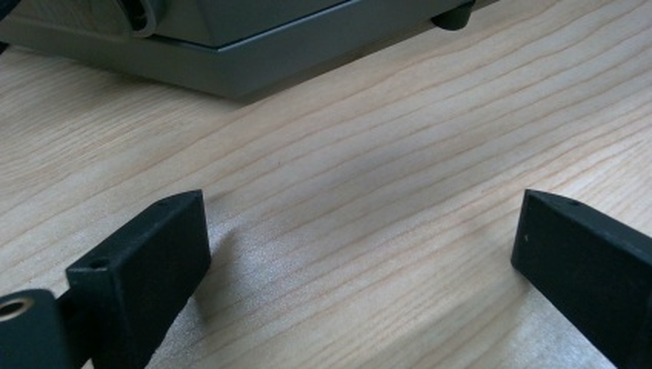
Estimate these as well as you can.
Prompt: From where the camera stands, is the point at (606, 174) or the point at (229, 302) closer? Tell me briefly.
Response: the point at (229, 302)

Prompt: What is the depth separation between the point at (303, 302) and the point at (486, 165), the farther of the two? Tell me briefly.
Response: Around 2.6 cm, I think.

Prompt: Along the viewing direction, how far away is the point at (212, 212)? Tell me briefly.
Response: I'd say 11.8 cm.

